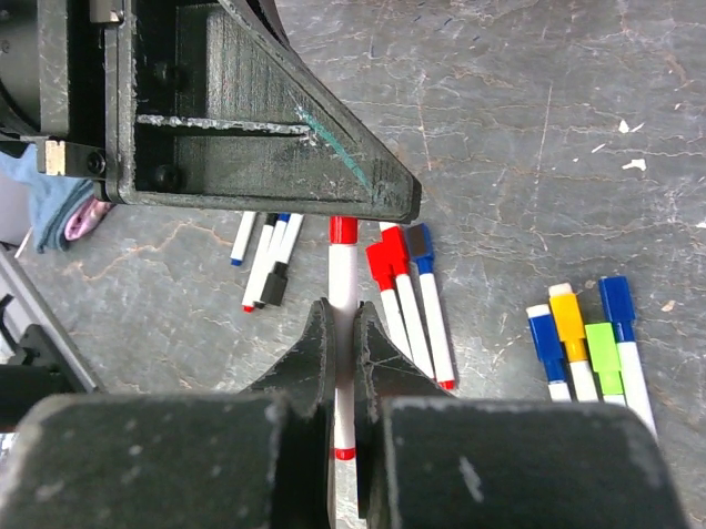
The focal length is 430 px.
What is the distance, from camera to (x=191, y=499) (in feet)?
0.098

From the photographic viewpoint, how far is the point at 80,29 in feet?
0.385

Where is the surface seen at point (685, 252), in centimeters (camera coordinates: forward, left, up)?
(21.8, -16.9, 0.6)

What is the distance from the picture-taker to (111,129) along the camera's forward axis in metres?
0.119

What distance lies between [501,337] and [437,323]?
37 millimetres

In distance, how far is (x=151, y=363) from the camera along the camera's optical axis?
1.266 ft

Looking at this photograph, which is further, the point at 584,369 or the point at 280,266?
the point at 280,266

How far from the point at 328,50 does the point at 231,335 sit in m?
0.261

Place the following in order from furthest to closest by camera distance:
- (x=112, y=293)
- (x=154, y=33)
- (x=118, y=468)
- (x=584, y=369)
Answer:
(x=112, y=293)
(x=584, y=369)
(x=154, y=33)
(x=118, y=468)

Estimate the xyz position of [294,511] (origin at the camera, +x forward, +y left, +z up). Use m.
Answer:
(0.040, 0.005, -0.023)

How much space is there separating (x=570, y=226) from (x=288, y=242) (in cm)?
19.6

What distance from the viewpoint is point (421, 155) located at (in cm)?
30.8

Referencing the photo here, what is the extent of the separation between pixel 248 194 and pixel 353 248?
3.5 cm

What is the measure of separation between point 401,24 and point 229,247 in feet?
0.766

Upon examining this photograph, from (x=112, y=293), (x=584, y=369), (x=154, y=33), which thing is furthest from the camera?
(x=112, y=293)

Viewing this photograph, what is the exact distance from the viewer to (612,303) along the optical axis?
217 mm

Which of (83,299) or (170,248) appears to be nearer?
(170,248)

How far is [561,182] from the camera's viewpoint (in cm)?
25.7

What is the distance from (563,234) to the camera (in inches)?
9.78

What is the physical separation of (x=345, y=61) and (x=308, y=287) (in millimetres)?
197

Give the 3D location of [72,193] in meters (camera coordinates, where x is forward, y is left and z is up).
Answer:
(0.469, 0.306, 0.078)

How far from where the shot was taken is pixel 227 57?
4.97 inches

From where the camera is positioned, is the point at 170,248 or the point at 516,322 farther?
the point at 170,248
